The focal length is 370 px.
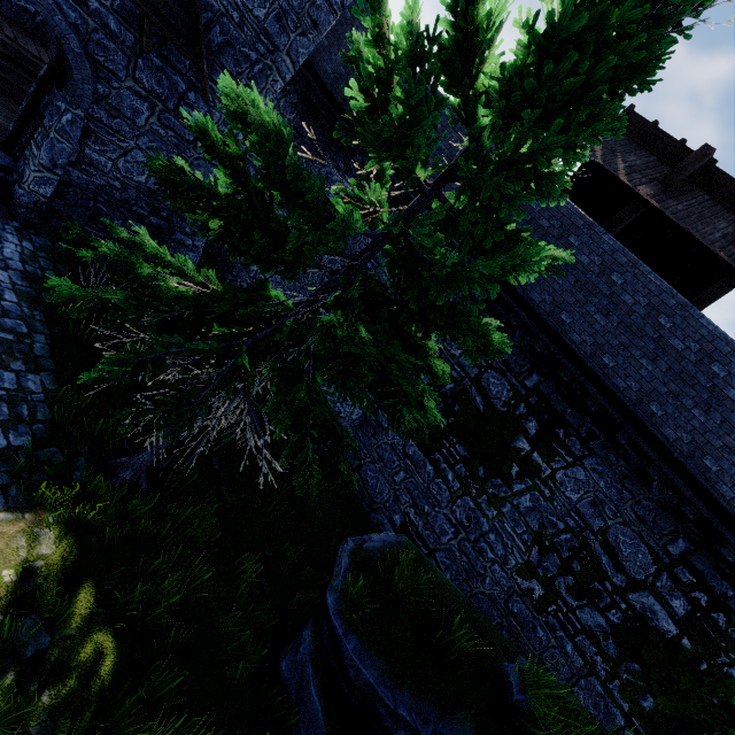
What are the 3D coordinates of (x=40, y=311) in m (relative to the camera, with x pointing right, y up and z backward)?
(-6.56, 1.12, -7.38)

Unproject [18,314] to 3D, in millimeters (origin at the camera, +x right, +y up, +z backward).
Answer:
(-6539, 1002, -6895)

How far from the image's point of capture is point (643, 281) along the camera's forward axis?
9125mm

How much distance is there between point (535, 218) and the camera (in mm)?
10406

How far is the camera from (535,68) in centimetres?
339

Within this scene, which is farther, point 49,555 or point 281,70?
point 281,70

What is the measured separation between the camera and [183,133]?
957 centimetres

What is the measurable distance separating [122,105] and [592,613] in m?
16.7

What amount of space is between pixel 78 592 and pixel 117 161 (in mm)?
9611

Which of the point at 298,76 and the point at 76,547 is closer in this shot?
the point at 76,547

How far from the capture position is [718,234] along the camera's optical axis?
9141 mm

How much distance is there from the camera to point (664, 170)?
10602mm

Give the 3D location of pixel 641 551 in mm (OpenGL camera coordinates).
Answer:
(6679, -4494, -8961)

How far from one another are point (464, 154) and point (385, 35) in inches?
53.9

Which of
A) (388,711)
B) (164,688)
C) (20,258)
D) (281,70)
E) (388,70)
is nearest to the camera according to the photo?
(388,70)

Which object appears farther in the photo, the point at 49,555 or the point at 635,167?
the point at 635,167

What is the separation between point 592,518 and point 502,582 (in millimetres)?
3009

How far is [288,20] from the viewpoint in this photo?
8875mm

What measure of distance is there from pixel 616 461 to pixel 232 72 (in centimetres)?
1370

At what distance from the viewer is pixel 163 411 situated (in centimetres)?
355

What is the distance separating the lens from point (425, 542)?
11.2 meters

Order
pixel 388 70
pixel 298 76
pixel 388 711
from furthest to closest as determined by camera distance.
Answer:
1. pixel 298 76
2. pixel 388 711
3. pixel 388 70

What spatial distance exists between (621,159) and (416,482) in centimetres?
1113
